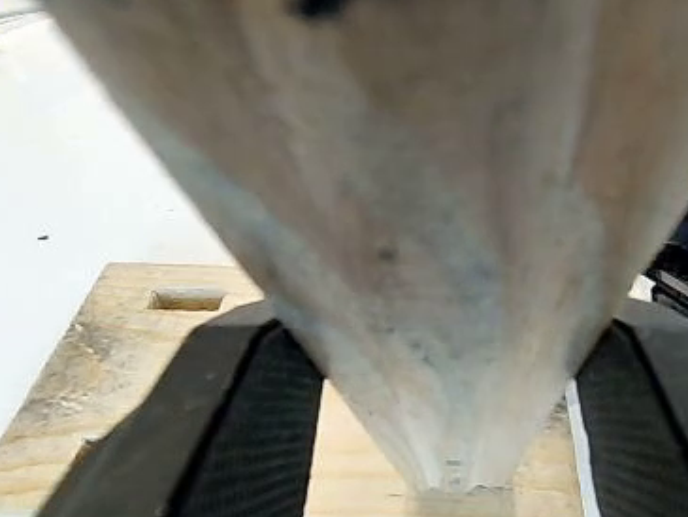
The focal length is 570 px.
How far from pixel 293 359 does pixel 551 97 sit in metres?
0.05

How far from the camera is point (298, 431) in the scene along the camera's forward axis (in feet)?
0.28

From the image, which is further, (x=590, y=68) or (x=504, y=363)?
(x=504, y=363)

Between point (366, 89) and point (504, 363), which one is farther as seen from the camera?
point (504, 363)

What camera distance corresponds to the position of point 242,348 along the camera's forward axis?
7.4cm

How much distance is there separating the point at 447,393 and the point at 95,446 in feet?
0.14

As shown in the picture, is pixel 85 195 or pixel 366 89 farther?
pixel 85 195

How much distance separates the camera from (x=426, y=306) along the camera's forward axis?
64 millimetres

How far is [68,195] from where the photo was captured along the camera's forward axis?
0.42m

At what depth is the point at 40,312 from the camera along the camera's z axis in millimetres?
344

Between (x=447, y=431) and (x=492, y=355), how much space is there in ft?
0.09

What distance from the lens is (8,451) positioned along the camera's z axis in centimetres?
25.3

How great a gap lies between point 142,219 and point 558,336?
0.36 m

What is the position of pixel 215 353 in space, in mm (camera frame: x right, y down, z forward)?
(-15, 12, 74)

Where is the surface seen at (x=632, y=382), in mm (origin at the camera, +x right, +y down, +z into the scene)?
(34, 15, 64)

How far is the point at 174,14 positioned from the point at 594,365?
0.222ft

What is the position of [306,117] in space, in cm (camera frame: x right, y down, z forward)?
(-0.3, -1.1, 4.7)

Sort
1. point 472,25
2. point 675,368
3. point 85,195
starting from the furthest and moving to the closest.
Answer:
point 85,195
point 675,368
point 472,25

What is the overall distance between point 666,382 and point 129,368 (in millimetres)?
254

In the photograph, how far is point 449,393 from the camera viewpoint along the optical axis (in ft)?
0.26

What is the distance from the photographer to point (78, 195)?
0.42 m

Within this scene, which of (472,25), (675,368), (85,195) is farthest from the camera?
(85,195)

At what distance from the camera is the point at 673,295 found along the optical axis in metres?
0.22
